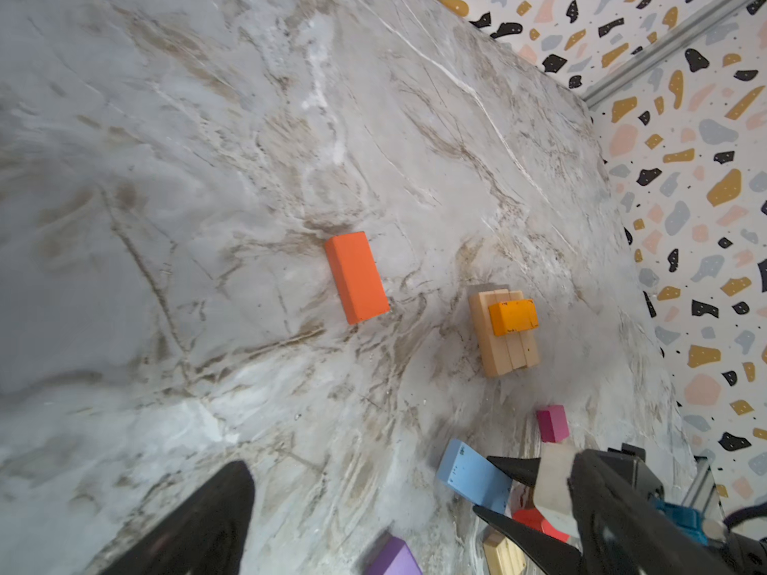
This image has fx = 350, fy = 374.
left/right distance from the fingertips to the magenta block at [552, 422]
Measure in cm.
14.4 cm right.
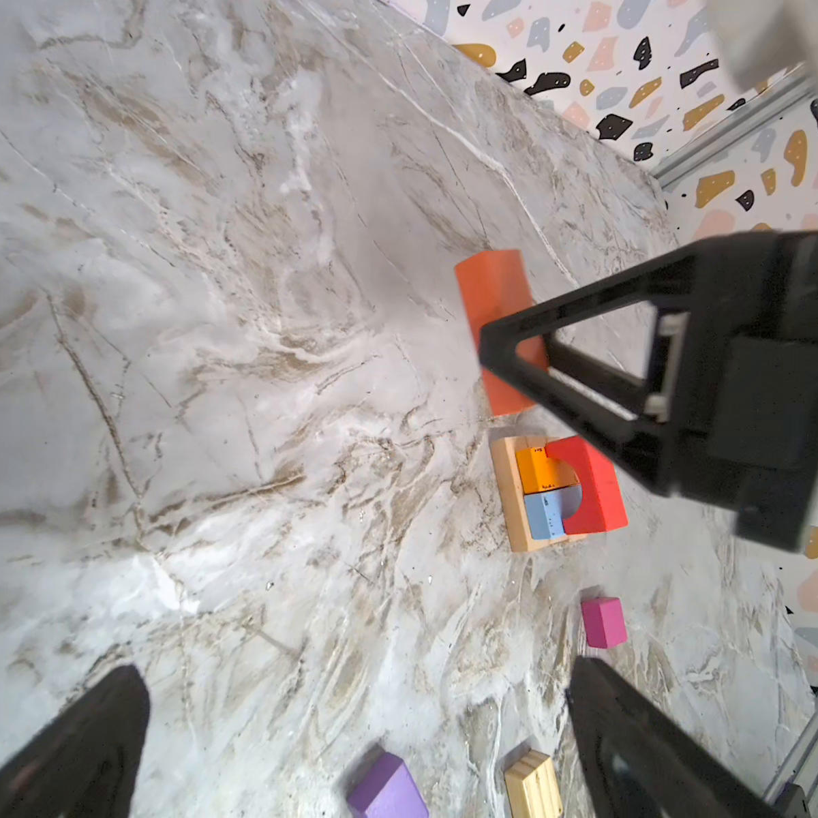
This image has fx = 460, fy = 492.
left/right distance from the fingertips to the red arch block at [592, 487]
Measure in cm.
15.1 cm right.
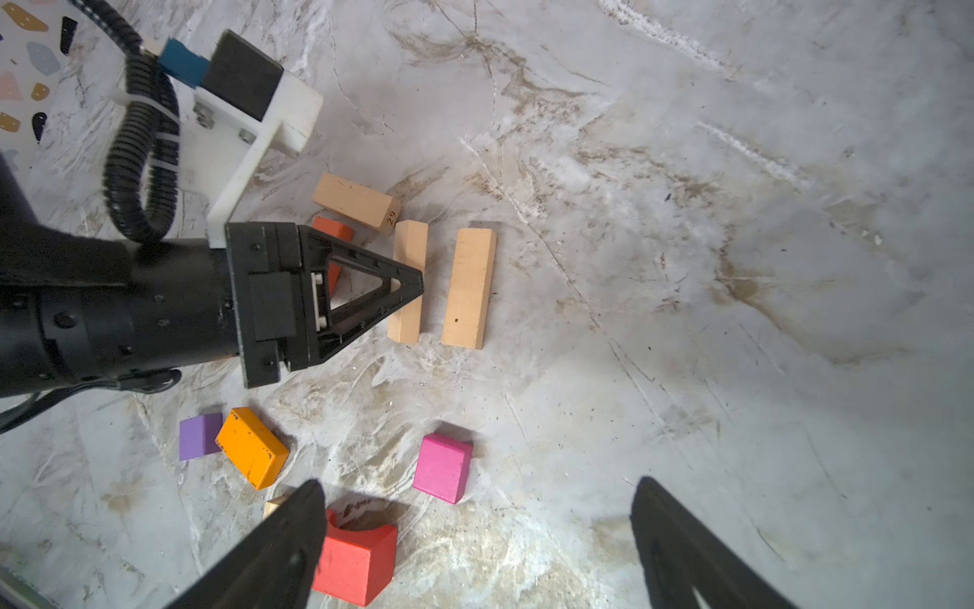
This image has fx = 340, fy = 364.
left/right distance from the fingertips to the pink block at [442, 468]
Measure in cm.
2.1 cm left.
